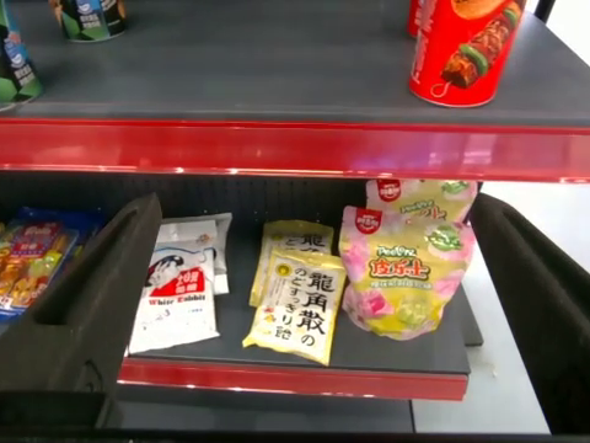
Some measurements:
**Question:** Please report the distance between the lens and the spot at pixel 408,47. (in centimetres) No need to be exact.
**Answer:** It's roughly 39 cm from the lens.

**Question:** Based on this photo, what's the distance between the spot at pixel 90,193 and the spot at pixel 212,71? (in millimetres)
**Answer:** About 555 mm, straight-line.

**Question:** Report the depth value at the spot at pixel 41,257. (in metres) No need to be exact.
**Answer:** About 0.72 m.

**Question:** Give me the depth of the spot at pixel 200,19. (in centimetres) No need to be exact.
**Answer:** 47 cm, roughly.

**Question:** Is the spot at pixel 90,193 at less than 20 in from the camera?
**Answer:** no

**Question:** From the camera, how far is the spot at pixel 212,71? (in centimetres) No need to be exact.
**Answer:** The spot at pixel 212,71 sits about 36 cm away.

